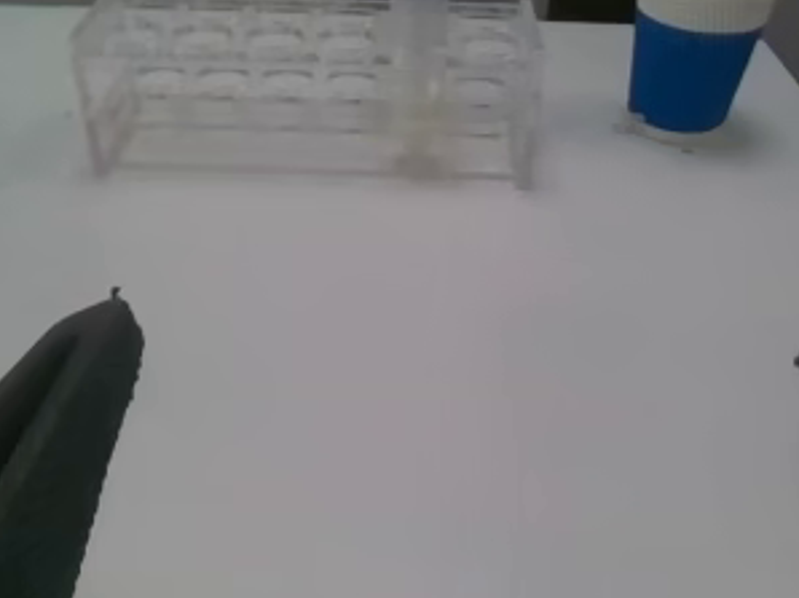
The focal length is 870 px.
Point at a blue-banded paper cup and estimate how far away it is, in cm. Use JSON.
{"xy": [706, 4], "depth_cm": 45.4}
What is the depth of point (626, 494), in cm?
31.7
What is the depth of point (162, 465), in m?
0.322
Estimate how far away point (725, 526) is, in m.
0.307
